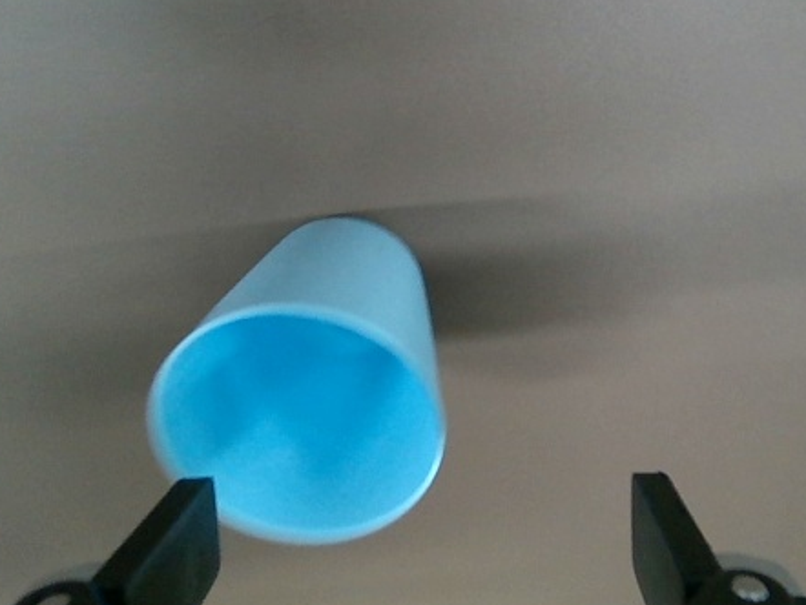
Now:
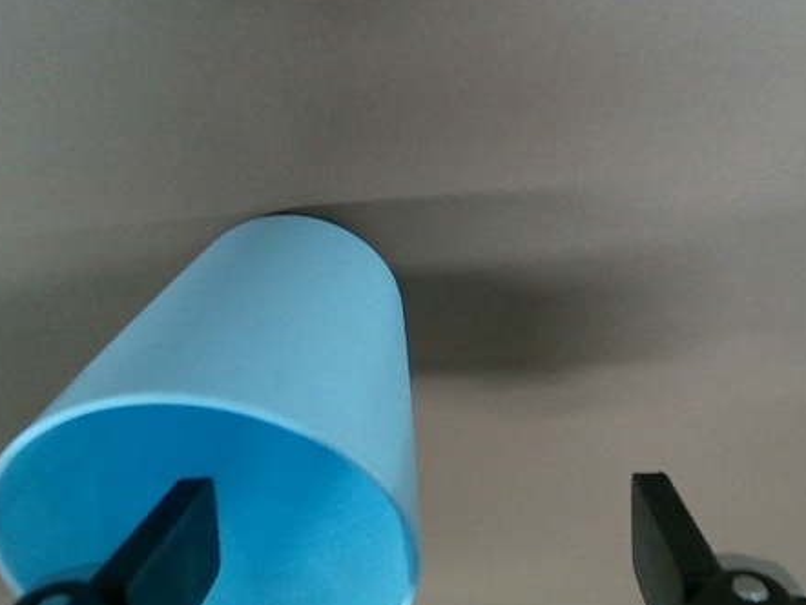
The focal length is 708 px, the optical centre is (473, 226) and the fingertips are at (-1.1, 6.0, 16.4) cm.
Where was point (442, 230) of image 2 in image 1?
[457, 229]
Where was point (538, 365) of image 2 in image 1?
[536, 332]
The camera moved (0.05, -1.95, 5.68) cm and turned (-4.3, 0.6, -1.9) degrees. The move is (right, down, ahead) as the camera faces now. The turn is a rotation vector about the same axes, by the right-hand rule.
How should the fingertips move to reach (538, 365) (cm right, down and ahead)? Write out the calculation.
Match in image 1: (536, 332)
Lens distortion: small
Without the rotation = (536, 332) rotated by (4.3, -0.6, 1.9) degrees = (525, 280)
Shift in y = 280 - 365 = -85 px
Pixels from centre = 280 - 226 = 54 px
Depth = (focal length × move down - pixels from centre × move ahead) / shift = (708 × (-1.95) - 54 × 5.68) / (-85) = (-1380.6 - 306.72) / (-85) = -1687.32 / (-85) = 19.9 cm
Right of the camera = (x - centre x) × depth / focal length = (538 - 473) × 19.9 / 708 = 1.8 cm
Down from the camera = (y - centre y) × depth / focal length = (365 - 226) × 19.9 / 708 = 3.9 cm
Offset = (right, down, depth) - fingertips = (1.8, 3.9, 19.9) - (-1.1, 6.0, 16.4) = (2.9, -2.1, 3.5) cm
Between the fingers? no
